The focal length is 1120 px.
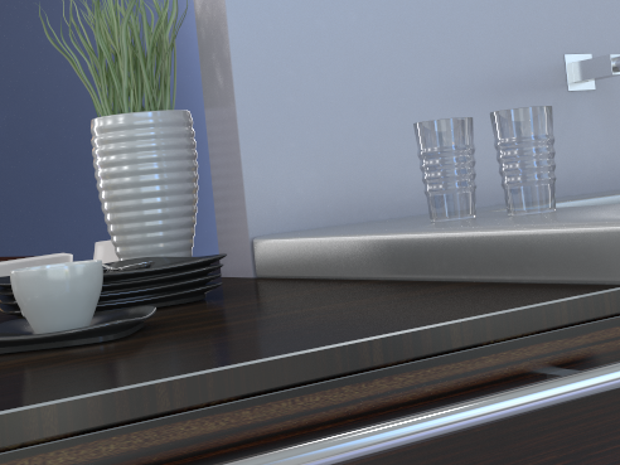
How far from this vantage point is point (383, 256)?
126cm

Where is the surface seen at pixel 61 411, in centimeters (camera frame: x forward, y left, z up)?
(69, 15, -11)

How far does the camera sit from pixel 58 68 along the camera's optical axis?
796cm

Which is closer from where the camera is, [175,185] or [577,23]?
[175,185]

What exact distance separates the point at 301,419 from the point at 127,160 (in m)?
0.91

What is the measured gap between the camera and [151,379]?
73cm

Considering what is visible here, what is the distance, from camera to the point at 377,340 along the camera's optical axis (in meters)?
0.80

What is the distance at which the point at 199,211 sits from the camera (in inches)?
333

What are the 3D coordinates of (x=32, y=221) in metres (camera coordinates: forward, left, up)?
(7.86, 1.88, 0.09)

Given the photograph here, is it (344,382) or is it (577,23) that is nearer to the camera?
(344,382)

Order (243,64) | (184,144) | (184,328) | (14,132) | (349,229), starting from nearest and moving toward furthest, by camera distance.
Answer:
1. (184,328)
2. (349,229)
3. (243,64)
4. (184,144)
5. (14,132)

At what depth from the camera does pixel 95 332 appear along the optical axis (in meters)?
0.95

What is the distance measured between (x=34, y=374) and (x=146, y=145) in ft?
2.71

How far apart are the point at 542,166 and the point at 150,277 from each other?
0.44 metres

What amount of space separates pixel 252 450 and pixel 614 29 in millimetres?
1370

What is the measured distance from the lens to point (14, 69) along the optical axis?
781 cm

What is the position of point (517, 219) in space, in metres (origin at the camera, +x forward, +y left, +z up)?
(1.14, -0.21, 0.01)

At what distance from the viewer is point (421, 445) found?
0.82m

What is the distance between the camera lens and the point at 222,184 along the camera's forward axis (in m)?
1.59

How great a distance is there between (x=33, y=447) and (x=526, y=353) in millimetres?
380

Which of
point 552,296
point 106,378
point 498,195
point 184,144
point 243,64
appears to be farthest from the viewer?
point 498,195

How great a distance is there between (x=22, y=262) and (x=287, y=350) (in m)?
4.39

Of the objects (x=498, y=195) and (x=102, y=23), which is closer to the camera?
(x=102, y=23)
